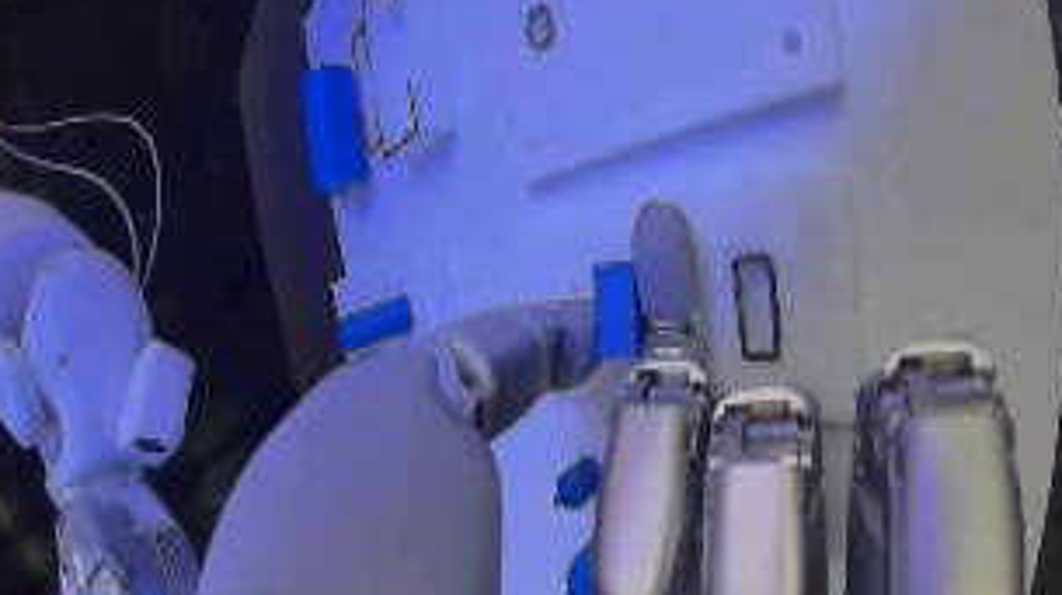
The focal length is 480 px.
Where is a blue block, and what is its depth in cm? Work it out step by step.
Position in the image: (329, 88)
Edges: (326, 66), (341, 190)
Size in pixels = √((341 − 326)² + (190 − 66)²) = 125 px
Physical size ≈ 6.0 cm
Distance from the camera = focal length × physical size / size in pixels = 480 × 6.0 / 125 = 23.0 cm
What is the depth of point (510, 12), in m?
0.15
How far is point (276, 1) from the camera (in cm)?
34.6
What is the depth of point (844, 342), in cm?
10.6
